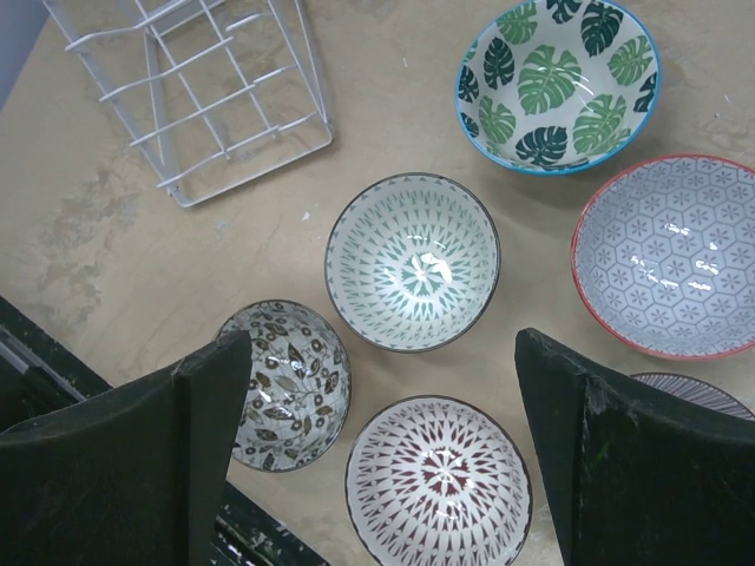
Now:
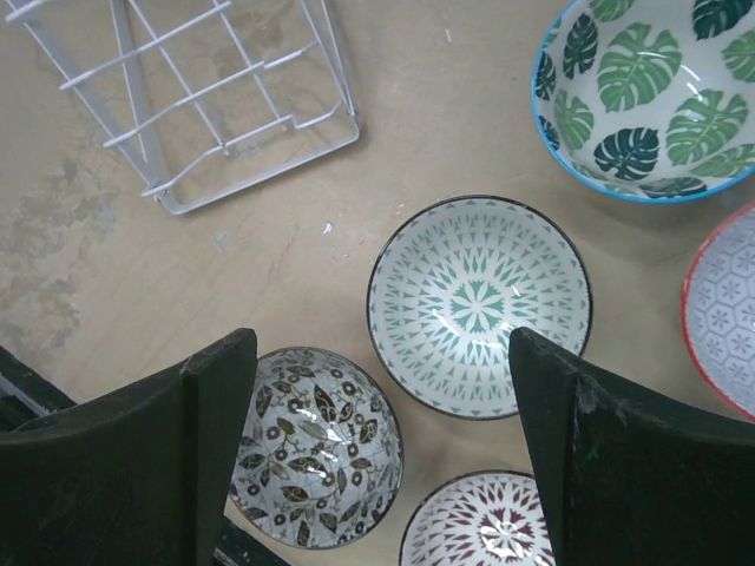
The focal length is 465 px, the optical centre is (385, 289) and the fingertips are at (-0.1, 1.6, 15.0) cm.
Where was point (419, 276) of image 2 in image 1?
[374, 247]
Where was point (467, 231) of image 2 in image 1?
[411, 208]
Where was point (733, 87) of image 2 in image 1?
[617, 91]
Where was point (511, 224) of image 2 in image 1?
[442, 198]
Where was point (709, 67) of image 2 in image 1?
[601, 77]
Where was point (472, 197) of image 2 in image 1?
[407, 174]
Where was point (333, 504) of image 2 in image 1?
[298, 443]
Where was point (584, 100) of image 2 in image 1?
[507, 106]
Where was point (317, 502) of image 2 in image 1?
[285, 442]
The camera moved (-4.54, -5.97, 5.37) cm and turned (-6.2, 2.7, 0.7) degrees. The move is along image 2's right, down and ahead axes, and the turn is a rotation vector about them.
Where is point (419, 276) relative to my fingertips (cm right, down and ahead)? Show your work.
Match in image 1: (374, 247)
Lens distortion: small
Corrected for the turn = (374, 247) rotated by (6.2, -2.7, -0.7) degrees = (351, 196)
Shift in y = 196 - 276 = -80 px
Pixels from centre = 196 - 289 = -93 px
Depth = (focal length · move down - pixels from centre · move ahead) / shift = (465 · (-5.97) - (-93) · 5.37) / (-80) = (-2776.05 - (-499.41)) / (-80) = -2276.64 / (-80) = 28.5 cm
Right of the camera = (x - centre x) · depth / focal length = (419 - 385) · 28.5 / 465 = 2.1 cm
Down from the camera = (y - centre y) · depth / focal length = (276 - 289) · 28.5 / 465 = -0.8 cm
From the fingertips = (right, down, depth) - fingertips = (2.1, -0.8, 28.5) - (-0.1, 1.6, 15.0) = (2.2, -2.4, 13.5) cm
Between the fingers? no
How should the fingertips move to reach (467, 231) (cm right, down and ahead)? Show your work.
Match in image 1: (411, 208)
Lens distortion: small
Corrected for the turn = (411, 208) rotated by (6.2, -2.7, -0.7) degrees = (388, 155)
Shift in x = 388 - 467 = -79 px
Pixels from centre = 388 - 385 = 3 px
Depth = (focal length · move right - pixels from centre · move ahead) / shift = (465 · (-4.54) - 3 · 5.37) / (-79) = (-2111.1 - 16.11) / (-79) = -2127.21 / (-79) = 26.9 cm
Right of the camera = (x - centre x) · depth / focal length = (467 - 385) · 26.9 / 465 = 4.7 cm
Down from the camera = (y - centre y) · depth / focal length = (231 - 289) · 26.9 / 465 = -3.4 cm
From the fingertips = (right, down, depth) - fingertips = (4.7, -3.4, 26.9) - (-0.1, 1.6, 15.0) = (4.8, -5.0, 11.9) cm
Between the fingers? no
